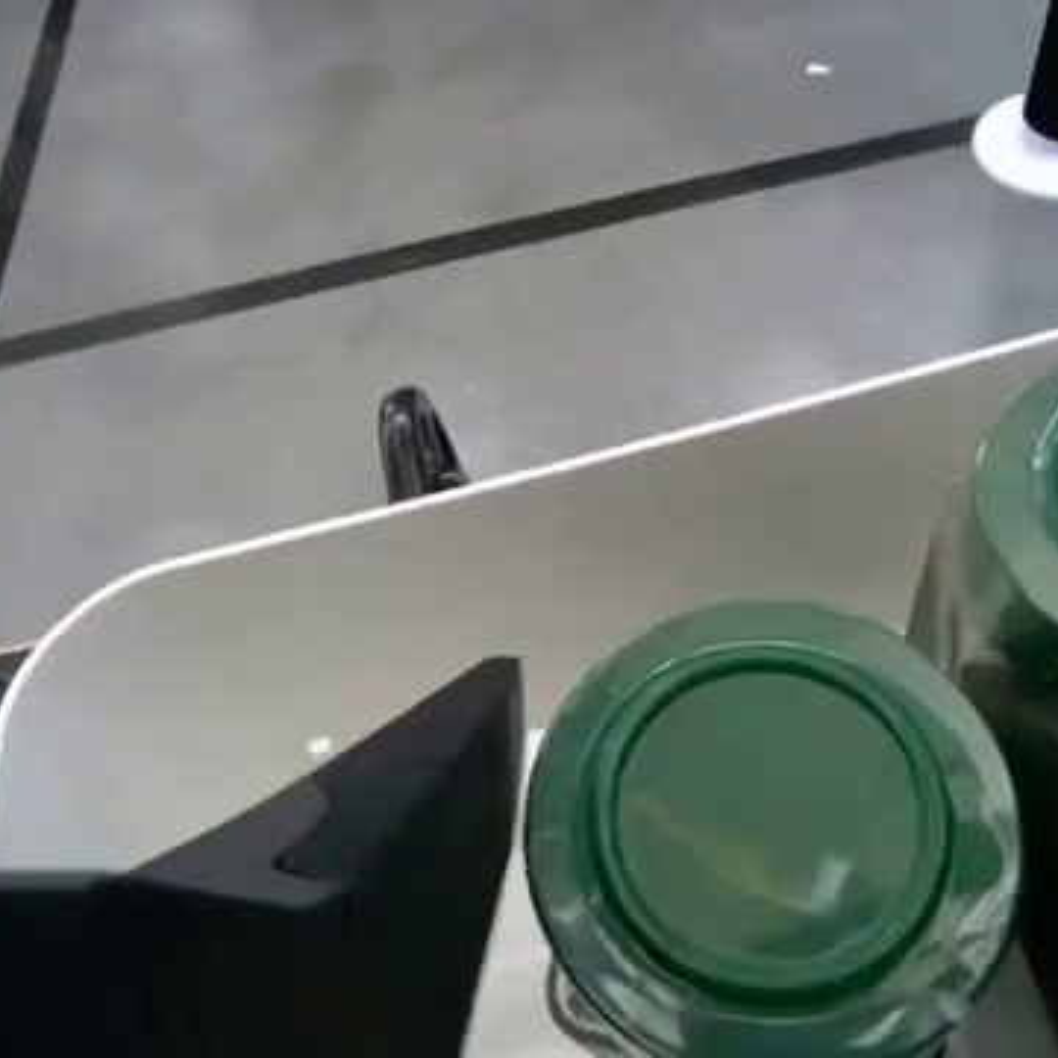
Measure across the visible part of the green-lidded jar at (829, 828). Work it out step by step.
True size ~ 4.0 cm
Opposite edges: (527, 828), (1018, 828)
Size in pixels = 1018 - 527 = 491 px
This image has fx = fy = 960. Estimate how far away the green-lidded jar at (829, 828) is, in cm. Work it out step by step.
Distance from the camera = focal length * true size / size in pixels = 960 * 4.0 / 491 = 7.8 cm
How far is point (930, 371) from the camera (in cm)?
15.9
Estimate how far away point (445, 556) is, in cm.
16.6
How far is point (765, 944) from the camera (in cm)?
7.3
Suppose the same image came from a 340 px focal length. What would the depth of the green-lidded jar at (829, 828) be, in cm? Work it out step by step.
Distance from the camera = focal length * true size / size in pixels = 340 * 4.0 / 491 = 2.8 cm
